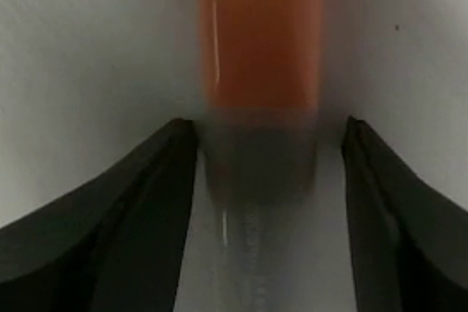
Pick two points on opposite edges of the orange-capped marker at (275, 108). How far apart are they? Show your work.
Actual size: about 2.2 cm
Endpoints: (210, 108), (316, 108)
Apparent size = 316 - 210 = 106 px
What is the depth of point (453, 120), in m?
0.146
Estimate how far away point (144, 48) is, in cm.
14.2
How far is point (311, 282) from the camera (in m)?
0.161
